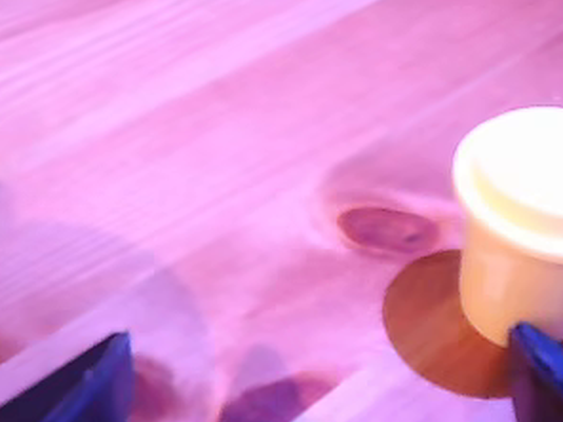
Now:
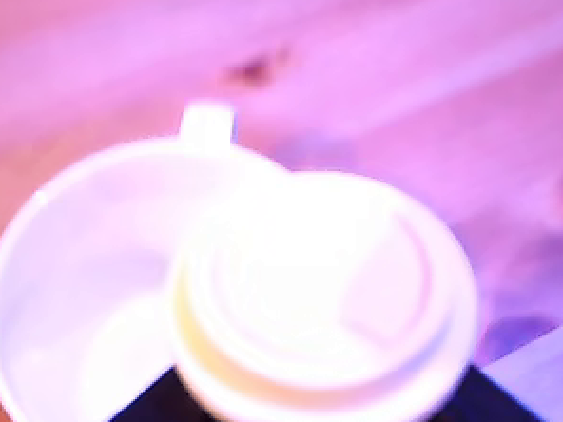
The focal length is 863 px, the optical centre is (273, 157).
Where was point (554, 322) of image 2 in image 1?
[328, 380]
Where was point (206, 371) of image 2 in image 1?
moved
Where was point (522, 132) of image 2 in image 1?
[260, 133]
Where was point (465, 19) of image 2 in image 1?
[176, 23]
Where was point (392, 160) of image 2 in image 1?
[68, 199]
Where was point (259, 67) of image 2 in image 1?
out of view
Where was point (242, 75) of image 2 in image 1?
out of view
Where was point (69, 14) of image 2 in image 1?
out of view
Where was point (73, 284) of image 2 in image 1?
out of view
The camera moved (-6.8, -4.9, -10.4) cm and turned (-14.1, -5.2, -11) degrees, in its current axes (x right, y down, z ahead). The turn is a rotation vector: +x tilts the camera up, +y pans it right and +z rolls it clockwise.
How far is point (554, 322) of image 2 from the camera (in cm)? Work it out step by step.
In image 1: (328, 380)
Lens distortion: small
With the camera's turn undone = (328, 380) rotated by (14.1, 5.2, 11) degrees = (381, 178)
Parallax in x = 381 − 554 = -173 px
Pixels from centre = 381 − 273 = 108 px
Depth = (focal length × move right − pixels from centre × move ahead) / parallax = (863 × (-6.8) − 108 × (-10.4)) / (-173) = (-5868.4 − (-1123.2)) / (-173) = -4745.2 / (-173) = 27.4 cm
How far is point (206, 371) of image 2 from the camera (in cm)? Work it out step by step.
In image 1: it moved, so can't triangulate
Depth by eye ≈ 9.2 cm
